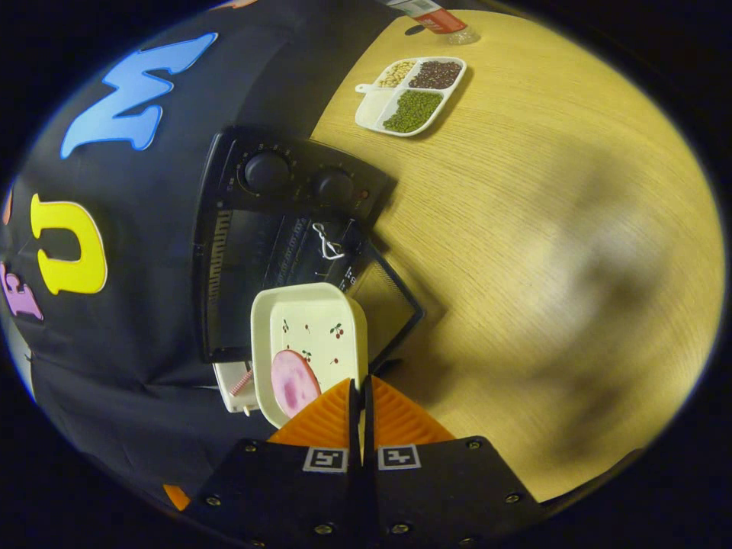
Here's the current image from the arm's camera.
farther from camera (the surface at (305, 440) vs the surface at (204, 374)) ... surface at (204, 374)
farther from camera (the surface at (470, 372) vs the surface at (418, 364)) ... surface at (418, 364)
farther from camera (the surface at (303, 351) vs the surface at (373, 200)) ... surface at (373, 200)
the surface at (339, 306) depth value (inches) ... 6.8
